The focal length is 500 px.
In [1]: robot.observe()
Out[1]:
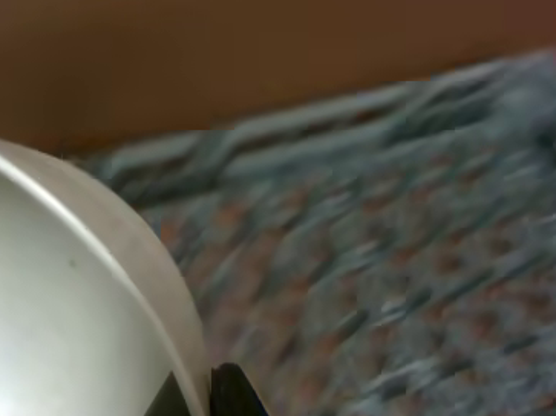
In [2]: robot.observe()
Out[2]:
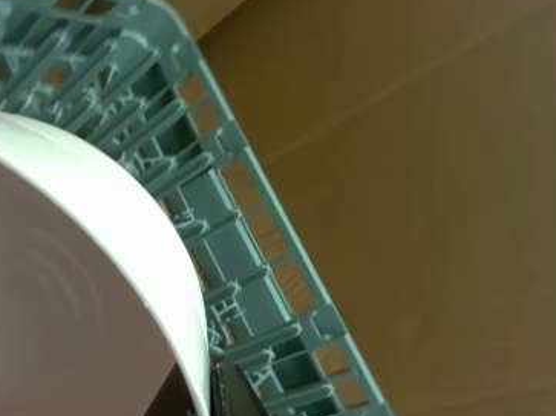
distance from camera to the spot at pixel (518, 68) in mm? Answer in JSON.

{"result_mm": 558}

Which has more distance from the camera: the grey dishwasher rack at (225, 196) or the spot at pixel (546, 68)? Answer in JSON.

{"result": "spot at pixel (546, 68)"}

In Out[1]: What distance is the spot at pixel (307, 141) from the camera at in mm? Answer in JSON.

{"result_mm": 434}

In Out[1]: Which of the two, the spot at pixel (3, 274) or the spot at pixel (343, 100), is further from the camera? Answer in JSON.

{"result": "spot at pixel (343, 100)"}

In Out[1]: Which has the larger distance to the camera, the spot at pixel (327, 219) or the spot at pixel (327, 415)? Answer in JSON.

{"result": "spot at pixel (327, 219)"}

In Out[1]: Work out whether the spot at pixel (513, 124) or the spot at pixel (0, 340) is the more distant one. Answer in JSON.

{"result": "spot at pixel (513, 124)"}

